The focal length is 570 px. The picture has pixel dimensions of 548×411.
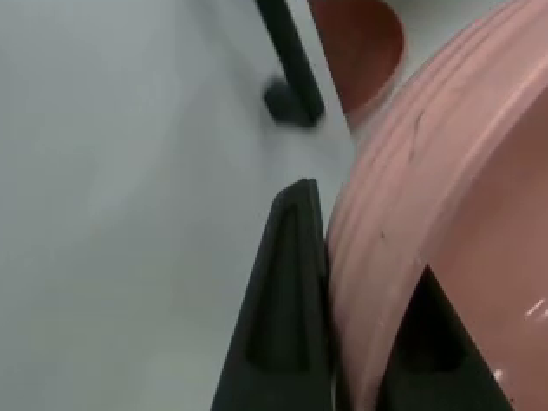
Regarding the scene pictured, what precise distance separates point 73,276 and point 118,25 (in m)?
0.07

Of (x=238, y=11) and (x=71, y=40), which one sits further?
(x=238, y=11)

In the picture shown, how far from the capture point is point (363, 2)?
48.5 centimetres

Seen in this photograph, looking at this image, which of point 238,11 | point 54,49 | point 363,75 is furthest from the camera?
point 363,75

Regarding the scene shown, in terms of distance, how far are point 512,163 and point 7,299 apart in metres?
0.14

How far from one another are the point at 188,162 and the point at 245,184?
1.35 inches

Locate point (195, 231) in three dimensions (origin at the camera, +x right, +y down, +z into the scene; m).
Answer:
(-0.028, 0.010, 0.208)

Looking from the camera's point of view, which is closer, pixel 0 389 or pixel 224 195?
pixel 0 389

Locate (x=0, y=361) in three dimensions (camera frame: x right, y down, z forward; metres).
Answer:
(-0.077, 0.044, 0.161)

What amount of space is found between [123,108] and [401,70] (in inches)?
12.93

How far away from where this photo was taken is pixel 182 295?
0.21m

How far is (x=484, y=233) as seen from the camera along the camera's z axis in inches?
5.63

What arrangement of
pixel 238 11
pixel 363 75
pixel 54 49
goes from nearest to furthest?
pixel 54 49
pixel 238 11
pixel 363 75

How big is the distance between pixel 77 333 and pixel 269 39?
0.391 ft

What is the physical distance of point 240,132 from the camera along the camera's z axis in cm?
21.0

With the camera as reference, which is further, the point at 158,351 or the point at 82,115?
the point at 158,351

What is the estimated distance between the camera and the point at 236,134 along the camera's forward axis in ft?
0.69

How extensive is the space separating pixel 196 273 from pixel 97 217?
0.05m

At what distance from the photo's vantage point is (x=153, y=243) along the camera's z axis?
0.19 m

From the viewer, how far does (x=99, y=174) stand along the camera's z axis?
16.8 cm

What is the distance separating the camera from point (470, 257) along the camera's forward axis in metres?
0.14

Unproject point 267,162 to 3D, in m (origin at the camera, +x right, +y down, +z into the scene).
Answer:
(-0.002, -0.017, 0.229)

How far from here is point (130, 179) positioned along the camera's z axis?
0.18 m
